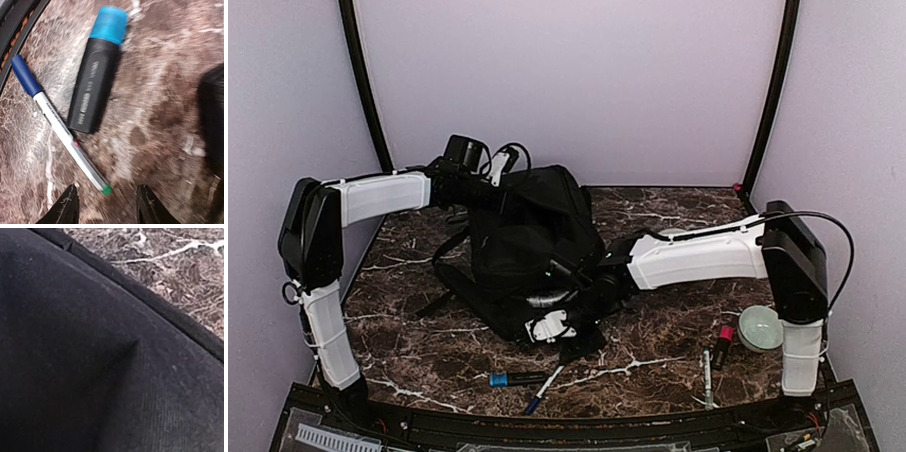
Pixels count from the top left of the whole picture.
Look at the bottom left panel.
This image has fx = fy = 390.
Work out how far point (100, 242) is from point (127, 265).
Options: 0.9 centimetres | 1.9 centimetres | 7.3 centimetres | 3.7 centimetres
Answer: 3.7 centimetres
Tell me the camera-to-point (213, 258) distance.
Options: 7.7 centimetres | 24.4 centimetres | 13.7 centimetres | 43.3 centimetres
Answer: 43.3 centimetres
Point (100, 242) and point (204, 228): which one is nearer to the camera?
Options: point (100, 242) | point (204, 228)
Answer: point (100, 242)
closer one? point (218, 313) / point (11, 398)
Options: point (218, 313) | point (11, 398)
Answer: point (11, 398)
